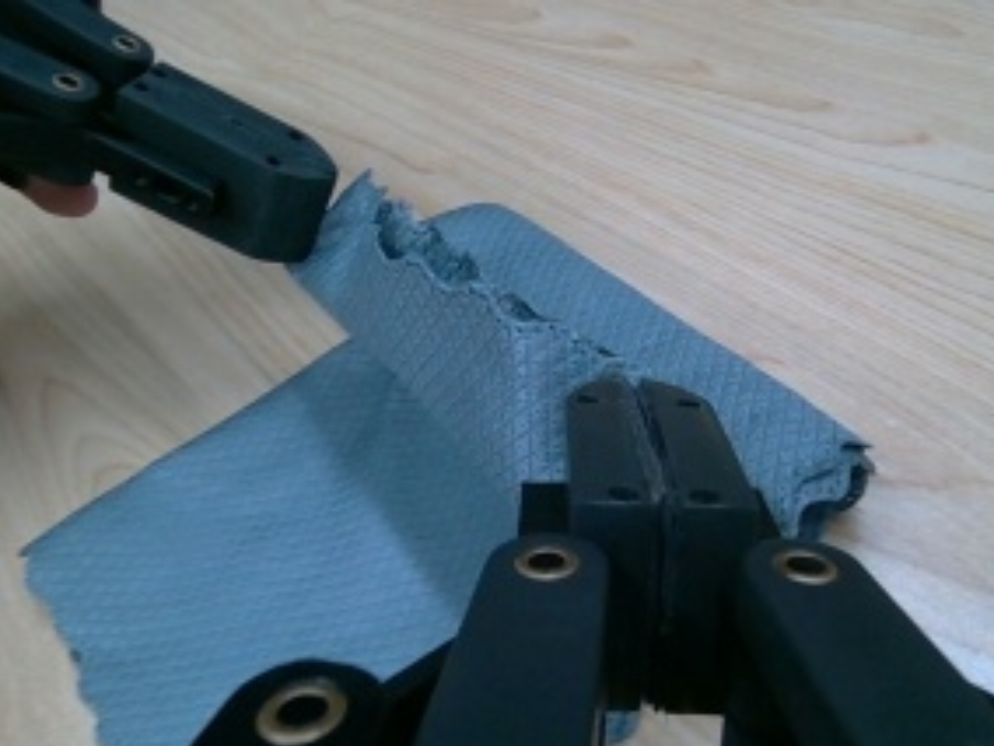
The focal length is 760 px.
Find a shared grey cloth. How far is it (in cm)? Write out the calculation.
Pixel: (295, 544)
Edge pixels: (35, 587), (678, 319)
Span in pixels = √((678 − 35)² + (587 − 319)²) = 697 px
True span ≈ 15.8 cm
Distance from the camera = focal length × true span ÷ span in pixels = 760 × 15.8 ÷ 697 = 17.2 cm
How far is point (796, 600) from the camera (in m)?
0.066
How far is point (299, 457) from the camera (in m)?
0.181
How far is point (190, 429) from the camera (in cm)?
19.5
